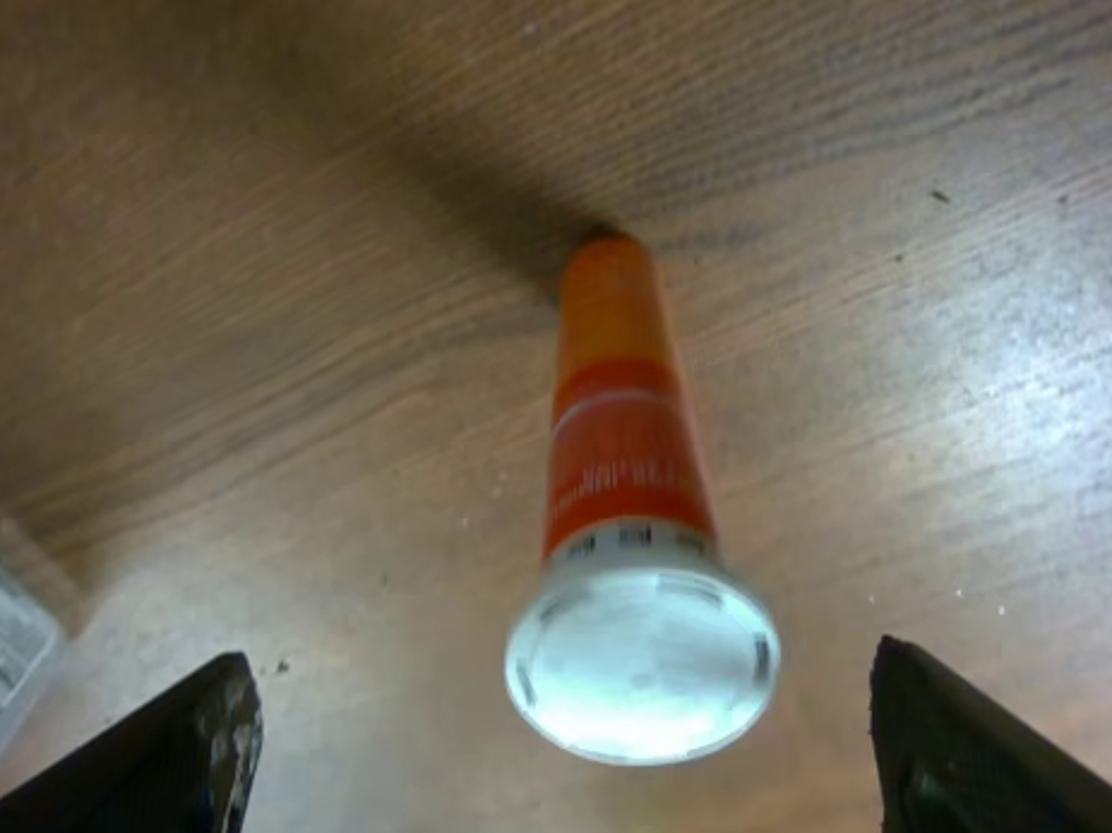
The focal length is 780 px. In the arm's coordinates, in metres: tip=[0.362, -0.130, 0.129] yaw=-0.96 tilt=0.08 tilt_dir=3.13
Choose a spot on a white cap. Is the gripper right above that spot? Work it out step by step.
White cap: pixel (644, 644)
Spot straight below the gripper: (532, 684)
Error right in the picture ≈ 0.013 m
Error up in the picture ≈ 0.008 m
Picture right, in the arm's axes = (cos(yaw), sin(yaw)) = (cos(-0.96), sin(-0.96)) = (0.574, -0.819)
Picture up, in the arm's axes = (-sin(yaw), cos(yaw)) = (0.819, 0.574)
Move = error right × picture right + error up × picture up = 0.013 × (0.574, -0.819) + 0.008 × (0.819, 0.574) = (0.014, -0.006) m
Goal = tip + move = (0.362, -0.130) + (0.014, -0.006) = (0.376, -0.136) m
Length of the move = √(0.014² + (-0.006)²) = 0.015 m
Lined up (within 0.02 m)? 0.015 < 0.02, so yes
